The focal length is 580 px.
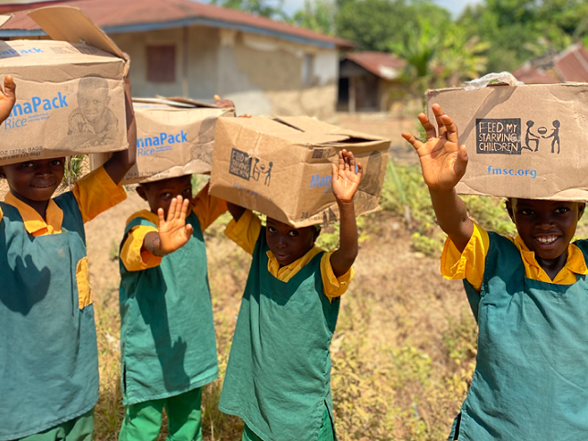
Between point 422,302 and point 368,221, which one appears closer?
point 422,302

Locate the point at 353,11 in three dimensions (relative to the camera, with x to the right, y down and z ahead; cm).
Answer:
(322, -1129, 3102)

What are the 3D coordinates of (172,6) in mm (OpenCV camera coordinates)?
(-2306, -4054, 10991)

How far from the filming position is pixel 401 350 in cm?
342

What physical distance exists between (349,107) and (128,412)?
2291cm

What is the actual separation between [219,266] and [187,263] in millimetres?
2078

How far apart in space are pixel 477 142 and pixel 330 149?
1.51 feet

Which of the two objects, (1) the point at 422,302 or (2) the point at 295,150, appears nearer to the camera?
(2) the point at 295,150

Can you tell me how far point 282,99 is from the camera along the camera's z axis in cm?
1322

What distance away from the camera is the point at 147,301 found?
7.74 ft

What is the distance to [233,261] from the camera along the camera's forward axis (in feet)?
14.7

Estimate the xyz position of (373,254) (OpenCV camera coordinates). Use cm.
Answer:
(61, 26, 438)

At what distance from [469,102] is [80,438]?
5.83 ft

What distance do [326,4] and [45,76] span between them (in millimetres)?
38376

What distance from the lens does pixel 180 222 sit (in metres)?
2.02

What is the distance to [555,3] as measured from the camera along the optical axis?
3194 centimetres

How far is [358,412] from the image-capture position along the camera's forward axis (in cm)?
279

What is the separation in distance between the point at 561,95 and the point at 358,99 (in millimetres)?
24434

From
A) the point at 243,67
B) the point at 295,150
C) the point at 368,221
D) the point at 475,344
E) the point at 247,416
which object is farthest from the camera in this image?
the point at 243,67

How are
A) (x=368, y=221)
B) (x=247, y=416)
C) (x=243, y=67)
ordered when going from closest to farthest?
(x=247, y=416), (x=368, y=221), (x=243, y=67)

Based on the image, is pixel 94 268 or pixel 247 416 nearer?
pixel 247 416

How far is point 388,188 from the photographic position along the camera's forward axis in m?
4.83

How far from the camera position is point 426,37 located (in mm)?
18978
